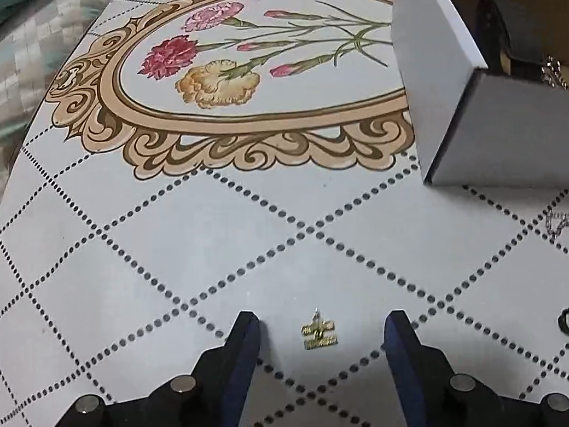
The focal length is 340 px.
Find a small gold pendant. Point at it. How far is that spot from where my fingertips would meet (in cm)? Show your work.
Where the fingertips would meet: at (320, 319), depth ≈ 13.1 cm
Small gold pendant: at (318, 334), depth ≈ 12.5 cm
Ahead = object depth − fingertip depth = 12.5 − 13.1 = -0.6 cm
Right of the fingertips ≈ -0.1 cm
Down from the fingertips ≈ 0.5 cm
Distance = √(ahead² + right² + down²) = √((-0.6)² + (-0.1)² + 0.5²) = 0.8 cm
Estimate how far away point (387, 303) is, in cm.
12.9
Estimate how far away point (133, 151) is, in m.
0.159
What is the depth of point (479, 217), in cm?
14.2
